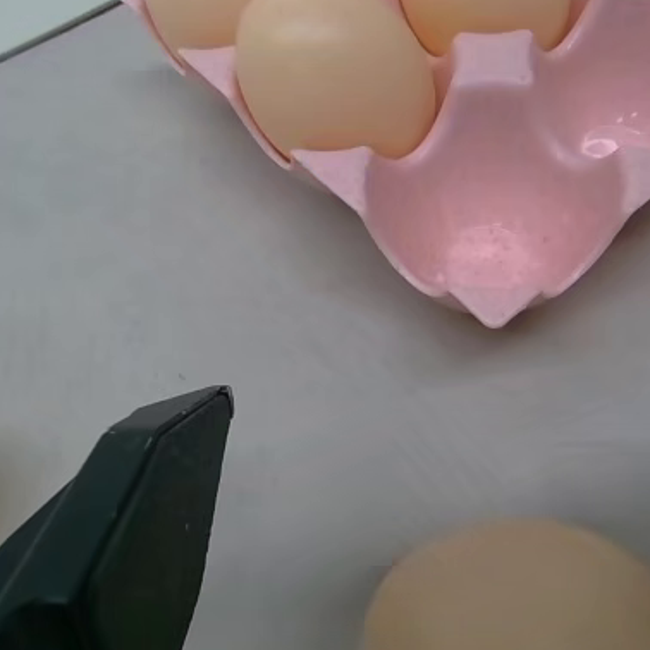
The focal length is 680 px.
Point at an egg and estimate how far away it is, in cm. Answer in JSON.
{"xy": [332, 71], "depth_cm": 13.1}
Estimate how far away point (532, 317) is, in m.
0.143
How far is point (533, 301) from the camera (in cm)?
11.8
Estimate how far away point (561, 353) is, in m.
0.137
